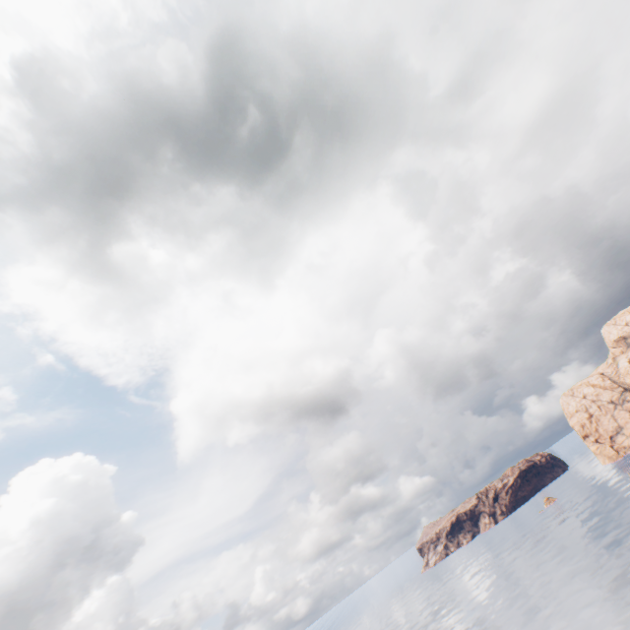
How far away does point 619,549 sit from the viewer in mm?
60156

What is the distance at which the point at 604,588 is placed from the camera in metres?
52.4

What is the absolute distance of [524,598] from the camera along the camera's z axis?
68.5 metres

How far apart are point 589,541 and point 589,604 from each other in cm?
2813

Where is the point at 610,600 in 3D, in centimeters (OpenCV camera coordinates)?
(4557, 4406, 4853)

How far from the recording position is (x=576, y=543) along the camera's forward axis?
249 ft

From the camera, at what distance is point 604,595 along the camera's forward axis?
5081cm

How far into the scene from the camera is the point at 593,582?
5631 centimetres

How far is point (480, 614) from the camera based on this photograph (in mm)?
75625

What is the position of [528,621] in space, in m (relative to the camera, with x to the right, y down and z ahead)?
(39.81, 57.28, 58.84)

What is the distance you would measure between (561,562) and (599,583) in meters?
21.2

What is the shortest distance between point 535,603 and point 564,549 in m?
22.3

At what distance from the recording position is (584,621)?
159 ft

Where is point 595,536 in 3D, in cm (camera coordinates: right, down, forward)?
(6440, 5105, 7244)

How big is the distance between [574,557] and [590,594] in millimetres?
20222

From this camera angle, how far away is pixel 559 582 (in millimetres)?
64438
